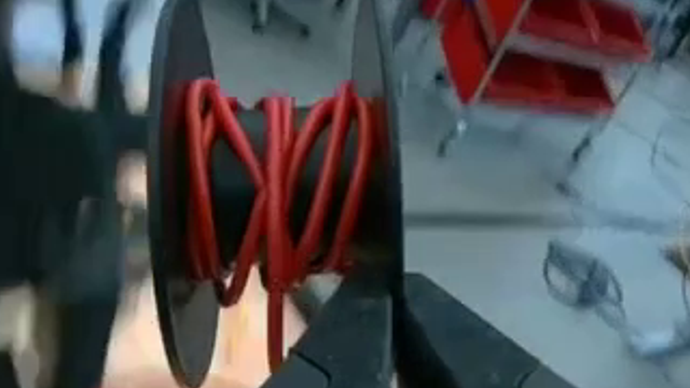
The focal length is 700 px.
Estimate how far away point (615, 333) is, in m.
2.413
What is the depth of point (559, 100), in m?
3.409
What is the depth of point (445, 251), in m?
2.434
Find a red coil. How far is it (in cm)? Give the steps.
Position in the image: (296, 261)
Edges: (189, 222), (355, 227)
Size in pixels = √((355 − 189)² + (227 − 222)²) = 166 px
Actual size ≈ 2.9 cm
Depth = focal length × actual size ÷ size in pixels = 700 × 2.9 ÷ 166 = 12.2 cm
